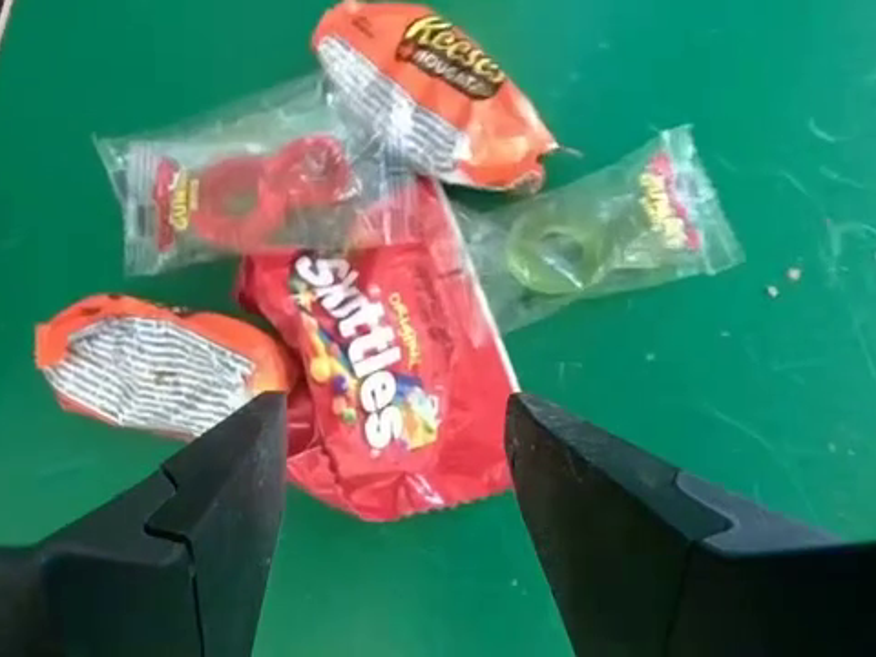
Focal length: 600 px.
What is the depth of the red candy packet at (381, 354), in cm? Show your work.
Physical span ~ 6.7 cm
Edges: (353, 252), (425, 510)
Span in the image = sqrt((425 - 353)**2 + (510 - 252)**2) = 268 px
Distance = focal length * physical span / span in the image = 600 * 6.7 / 268 = 15.0 cm
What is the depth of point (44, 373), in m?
0.159
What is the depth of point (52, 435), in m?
0.168
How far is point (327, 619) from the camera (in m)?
0.148
